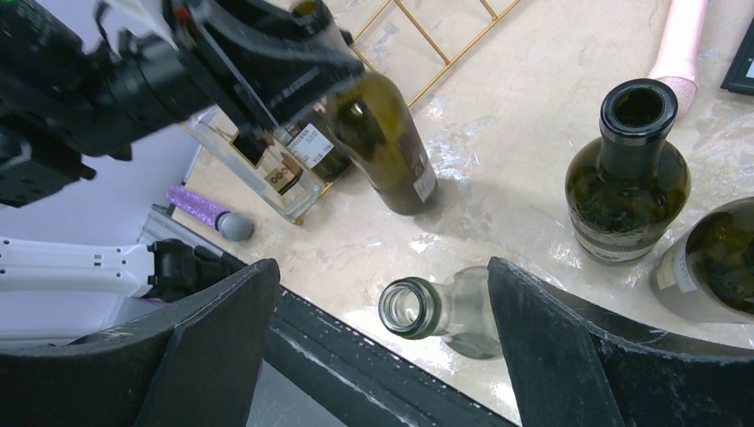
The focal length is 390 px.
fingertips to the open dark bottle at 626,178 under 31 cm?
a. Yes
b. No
a
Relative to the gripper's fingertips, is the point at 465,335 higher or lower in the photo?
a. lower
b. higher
a
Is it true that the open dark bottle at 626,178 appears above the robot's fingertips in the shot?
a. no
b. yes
b
